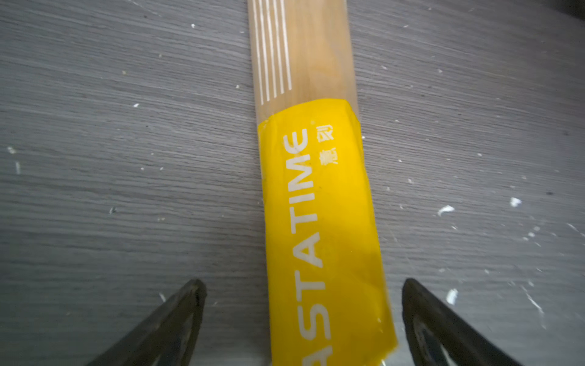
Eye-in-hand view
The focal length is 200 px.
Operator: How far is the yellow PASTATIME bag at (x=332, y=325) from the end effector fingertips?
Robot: ~21 mm
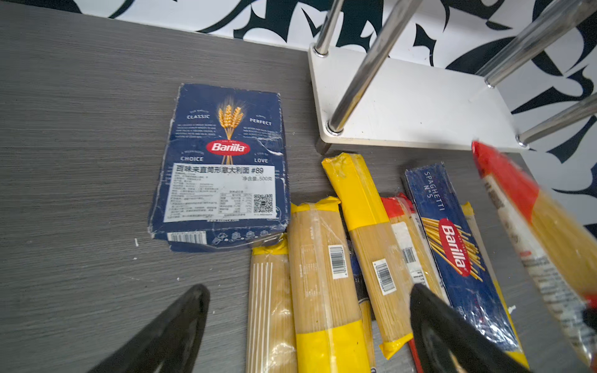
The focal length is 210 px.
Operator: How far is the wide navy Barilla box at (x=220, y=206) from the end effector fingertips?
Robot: ~169 mm
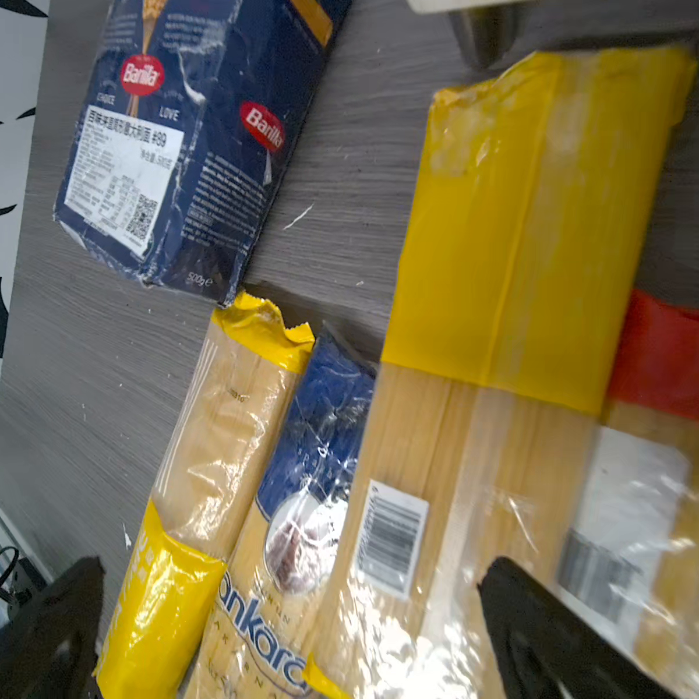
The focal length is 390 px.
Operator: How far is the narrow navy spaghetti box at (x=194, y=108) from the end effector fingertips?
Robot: ~202 mm
